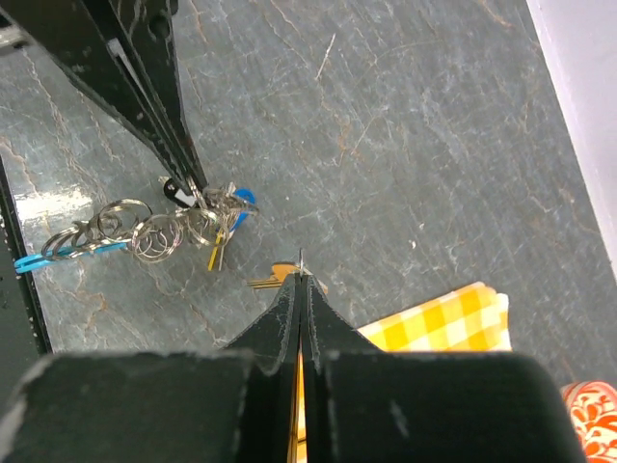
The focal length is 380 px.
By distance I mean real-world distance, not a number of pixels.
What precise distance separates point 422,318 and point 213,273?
8.77 inches

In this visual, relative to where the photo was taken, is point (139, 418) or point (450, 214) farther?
point (450, 214)

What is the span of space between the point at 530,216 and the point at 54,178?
1.792ft

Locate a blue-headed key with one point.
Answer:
(241, 199)

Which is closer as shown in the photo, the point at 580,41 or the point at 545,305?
the point at 545,305

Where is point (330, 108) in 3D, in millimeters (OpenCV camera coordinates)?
(25, -133, 405)

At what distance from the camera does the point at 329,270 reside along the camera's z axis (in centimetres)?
37.6

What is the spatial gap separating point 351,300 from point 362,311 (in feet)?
0.05

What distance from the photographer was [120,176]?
0.31m

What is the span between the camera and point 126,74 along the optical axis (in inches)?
5.39

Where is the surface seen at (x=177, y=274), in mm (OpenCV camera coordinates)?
(-110, 36, 320)

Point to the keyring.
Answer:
(134,229)

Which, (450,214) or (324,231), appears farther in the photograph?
(450,214)

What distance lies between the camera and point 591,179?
22.59 inches

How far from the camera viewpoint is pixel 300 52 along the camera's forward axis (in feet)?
1.32

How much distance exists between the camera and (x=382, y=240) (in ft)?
1.33

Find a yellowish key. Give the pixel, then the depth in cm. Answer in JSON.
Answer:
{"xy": [213, 256], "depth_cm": 32.6}

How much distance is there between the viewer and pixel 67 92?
1.009ft

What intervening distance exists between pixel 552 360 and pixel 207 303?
1.466 ft

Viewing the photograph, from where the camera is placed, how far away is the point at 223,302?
1.087 feet
